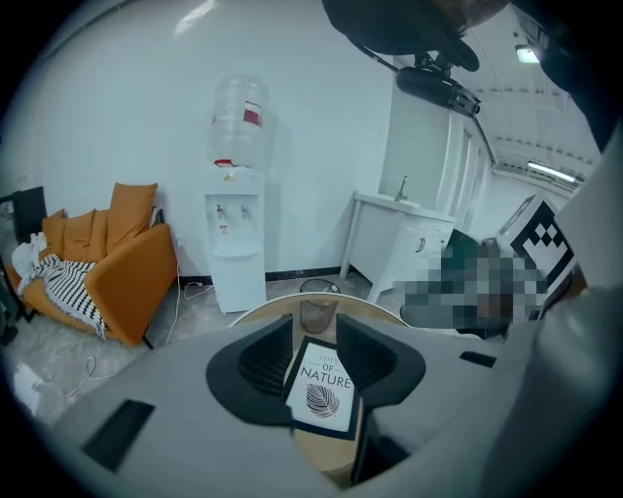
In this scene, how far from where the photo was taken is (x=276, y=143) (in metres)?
0.793

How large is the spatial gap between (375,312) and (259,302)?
0.709m

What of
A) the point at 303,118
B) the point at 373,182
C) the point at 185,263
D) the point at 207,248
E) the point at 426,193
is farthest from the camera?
the point at 426,193

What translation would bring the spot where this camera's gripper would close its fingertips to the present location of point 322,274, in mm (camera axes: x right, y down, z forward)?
(64, 189, 1273)

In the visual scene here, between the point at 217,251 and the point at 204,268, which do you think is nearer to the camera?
the point at 217,251

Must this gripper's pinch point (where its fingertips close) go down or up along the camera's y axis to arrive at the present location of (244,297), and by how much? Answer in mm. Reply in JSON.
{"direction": "down", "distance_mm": 239}

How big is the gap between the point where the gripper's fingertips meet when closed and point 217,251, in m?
0.738

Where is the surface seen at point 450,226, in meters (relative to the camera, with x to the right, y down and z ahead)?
(1.210, -0.209, 1.043)

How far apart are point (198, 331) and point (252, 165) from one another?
1.007m

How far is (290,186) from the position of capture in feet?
3.094

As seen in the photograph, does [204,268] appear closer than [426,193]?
Yes

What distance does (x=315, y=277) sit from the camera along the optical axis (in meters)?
1.358

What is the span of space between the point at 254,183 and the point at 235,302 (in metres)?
0.702

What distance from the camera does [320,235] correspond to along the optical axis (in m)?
1.194

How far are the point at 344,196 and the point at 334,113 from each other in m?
0.625

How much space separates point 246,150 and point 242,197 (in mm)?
245

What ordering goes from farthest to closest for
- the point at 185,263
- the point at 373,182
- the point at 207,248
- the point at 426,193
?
the point at 426,193
the point at 373,182
the point at 185,263
the point at 207,248

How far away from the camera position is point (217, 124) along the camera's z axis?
1.533 ft

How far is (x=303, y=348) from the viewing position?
296 millimetres

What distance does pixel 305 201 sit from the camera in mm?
1026

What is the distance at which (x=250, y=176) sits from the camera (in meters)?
0.575

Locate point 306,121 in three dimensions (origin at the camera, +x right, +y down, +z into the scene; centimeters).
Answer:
(-5.9, -83.9, 78.3)

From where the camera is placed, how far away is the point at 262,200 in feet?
2.119

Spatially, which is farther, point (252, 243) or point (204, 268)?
point (204, 268)

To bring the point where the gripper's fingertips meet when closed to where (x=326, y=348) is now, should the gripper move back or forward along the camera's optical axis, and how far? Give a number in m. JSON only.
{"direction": "forward", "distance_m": 0.194}

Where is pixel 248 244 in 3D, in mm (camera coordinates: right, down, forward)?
(-336, -24, 708)

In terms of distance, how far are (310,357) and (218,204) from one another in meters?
0.675
